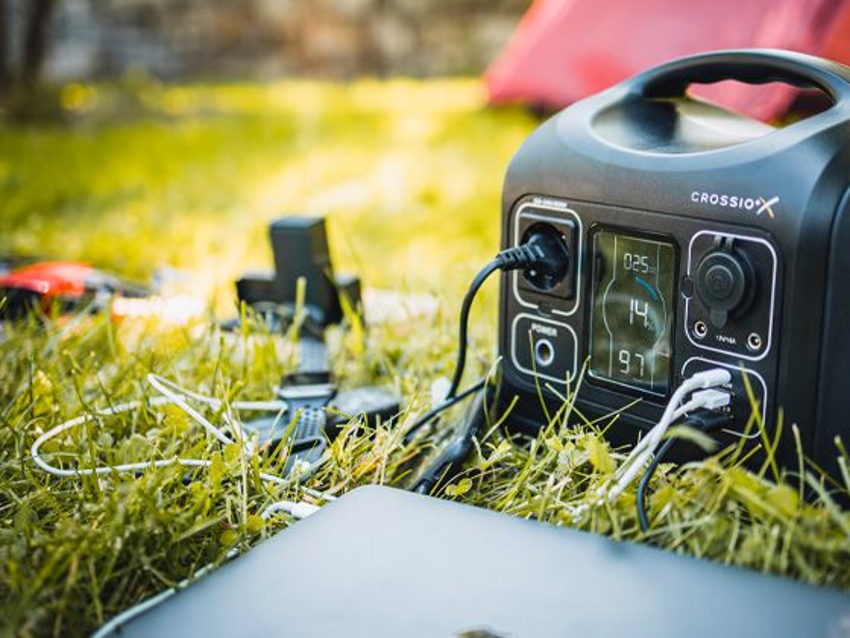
From where this photo was taken, how far away is the plugged-in black cable at (510, 258) (inches)? A rough figure will do. Just the number.
38
i wonder if the control panel at (641, 309) is wider than 10 in
No
